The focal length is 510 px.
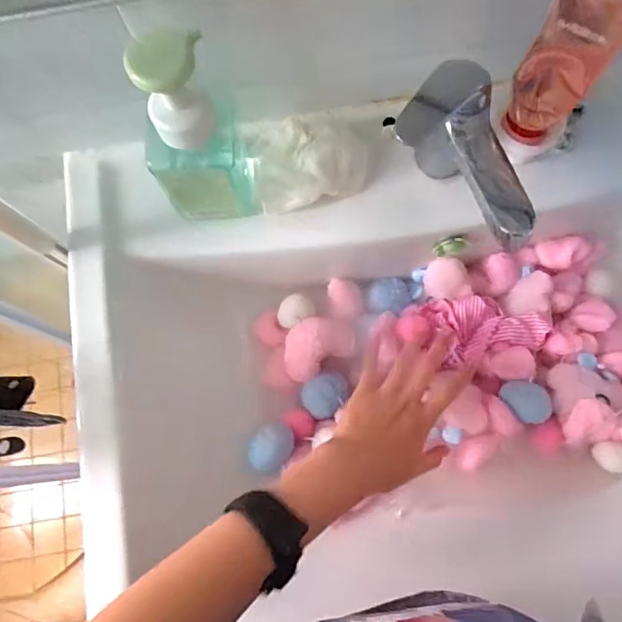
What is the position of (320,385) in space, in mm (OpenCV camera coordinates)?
(10, 76, 521)

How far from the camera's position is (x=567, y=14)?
352 mm

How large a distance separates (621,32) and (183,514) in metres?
0.485

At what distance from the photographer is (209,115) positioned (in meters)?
0.395

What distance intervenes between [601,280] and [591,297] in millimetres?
28

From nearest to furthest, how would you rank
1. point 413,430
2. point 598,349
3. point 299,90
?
1. point 413,430
2. point 299,90
3. point 598,349

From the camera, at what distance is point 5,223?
0.425m

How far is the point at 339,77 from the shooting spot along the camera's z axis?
474mm

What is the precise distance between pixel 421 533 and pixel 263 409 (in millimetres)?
196

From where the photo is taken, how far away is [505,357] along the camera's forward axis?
0.520m

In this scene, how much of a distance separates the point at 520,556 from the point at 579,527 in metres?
0.062

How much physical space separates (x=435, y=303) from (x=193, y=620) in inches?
14.98

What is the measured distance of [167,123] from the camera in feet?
1.248

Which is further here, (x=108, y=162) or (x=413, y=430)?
(x=108, y=162)

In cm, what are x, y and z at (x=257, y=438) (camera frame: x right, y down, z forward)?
(-5.1, 12.3, 49.3)

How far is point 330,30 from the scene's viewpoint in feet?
1.491

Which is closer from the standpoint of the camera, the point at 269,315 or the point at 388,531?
the point at 388,531

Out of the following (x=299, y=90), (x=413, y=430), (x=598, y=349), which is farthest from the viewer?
(x=598, y=349)

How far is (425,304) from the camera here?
55.9cm

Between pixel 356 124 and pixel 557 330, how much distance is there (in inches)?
11.36

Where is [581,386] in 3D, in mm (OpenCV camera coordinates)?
(267, 74, 499)

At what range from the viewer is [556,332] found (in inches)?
20.35
